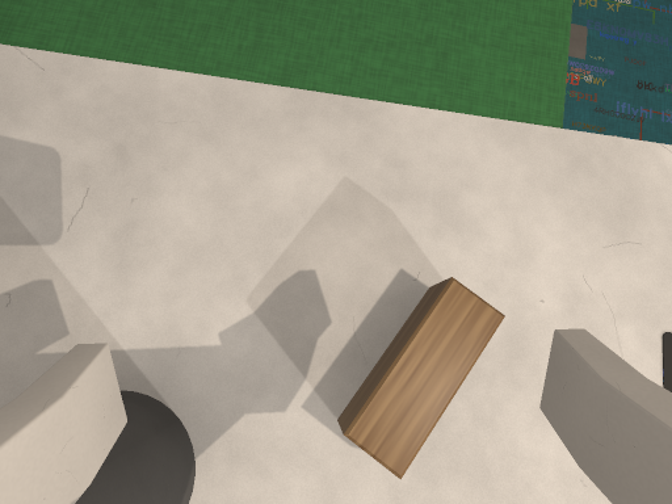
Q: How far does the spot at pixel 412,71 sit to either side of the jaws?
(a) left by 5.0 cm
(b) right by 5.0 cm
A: (b) right by 5.0 cm
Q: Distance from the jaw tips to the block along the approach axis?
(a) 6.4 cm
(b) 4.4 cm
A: (a) 6.4 cm
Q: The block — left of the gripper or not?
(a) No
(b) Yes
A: (a) No
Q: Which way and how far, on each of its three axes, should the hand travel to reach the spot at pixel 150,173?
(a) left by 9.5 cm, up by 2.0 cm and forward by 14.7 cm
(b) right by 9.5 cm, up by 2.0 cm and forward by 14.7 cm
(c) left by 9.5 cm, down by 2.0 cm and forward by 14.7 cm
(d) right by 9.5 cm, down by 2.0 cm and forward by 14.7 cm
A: (a) left by 9.5 cm, up by 2.0 cm and forward by 14.7 cm
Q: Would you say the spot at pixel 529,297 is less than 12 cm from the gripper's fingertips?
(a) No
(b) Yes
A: (a) No
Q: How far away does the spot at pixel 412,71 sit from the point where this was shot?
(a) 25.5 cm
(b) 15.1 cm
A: (a) 25.5 cm
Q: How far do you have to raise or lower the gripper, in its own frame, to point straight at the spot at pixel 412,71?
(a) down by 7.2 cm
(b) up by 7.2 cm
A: (b) up by 7.2 cm
